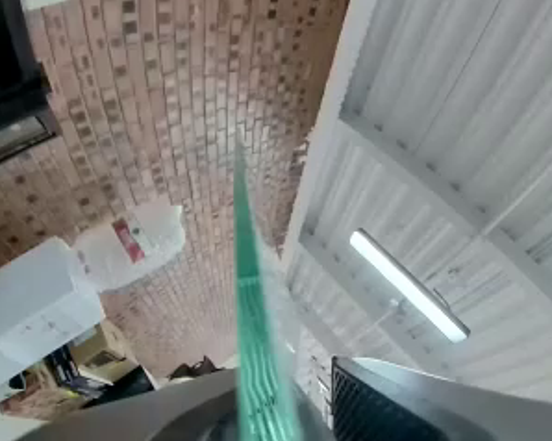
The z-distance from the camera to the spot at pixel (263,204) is 7.2 feet.
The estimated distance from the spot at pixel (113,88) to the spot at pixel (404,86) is 5.5 feet.
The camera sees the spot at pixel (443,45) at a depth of 4.4 feet.
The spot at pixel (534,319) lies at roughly 5.2 feet from the camera.
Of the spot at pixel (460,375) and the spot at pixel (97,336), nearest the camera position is the spot at pixel (97,336).
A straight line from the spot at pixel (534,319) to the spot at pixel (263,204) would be 7.8 feet long.
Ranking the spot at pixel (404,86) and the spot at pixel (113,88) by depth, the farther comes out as the spot at pixel (404,86).
